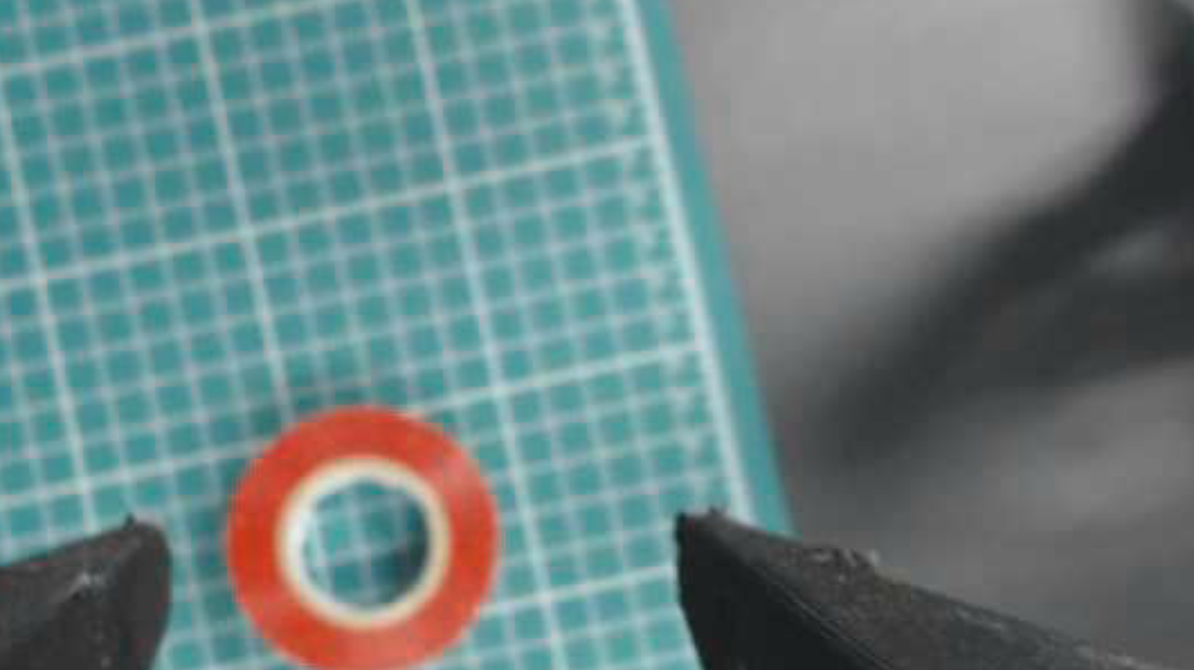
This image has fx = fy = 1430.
[request] Let's figure out how wide the red tape @ (340, 448) is.
A) 3.2cm
B) 6.3cm
C) 1.7cm
[reply] B
[request] distance from camera to the red tape @ (340, 448)?
A) 33.1cm
B) 121.1cm
C) 63.4cm
[reply] A
